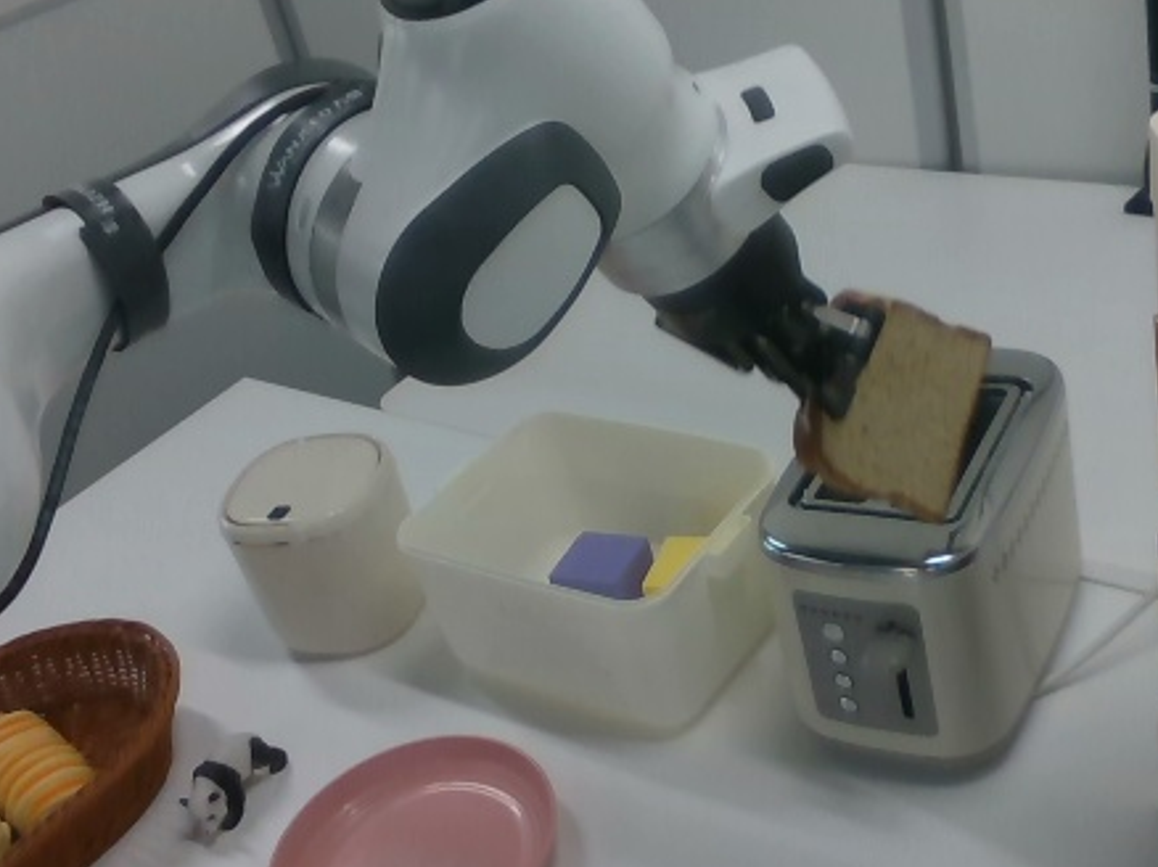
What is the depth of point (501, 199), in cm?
59.3
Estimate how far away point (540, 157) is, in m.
0.599
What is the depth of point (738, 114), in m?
0.687
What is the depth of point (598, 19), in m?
0.598
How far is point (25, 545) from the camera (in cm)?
52.8
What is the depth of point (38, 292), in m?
0.600
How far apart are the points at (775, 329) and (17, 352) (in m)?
0.356
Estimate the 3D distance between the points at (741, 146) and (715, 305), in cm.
8.1
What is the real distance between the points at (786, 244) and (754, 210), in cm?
5.6
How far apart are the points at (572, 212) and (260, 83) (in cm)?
16.2
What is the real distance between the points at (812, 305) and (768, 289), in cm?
3.8
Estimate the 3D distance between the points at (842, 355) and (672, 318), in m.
0.087
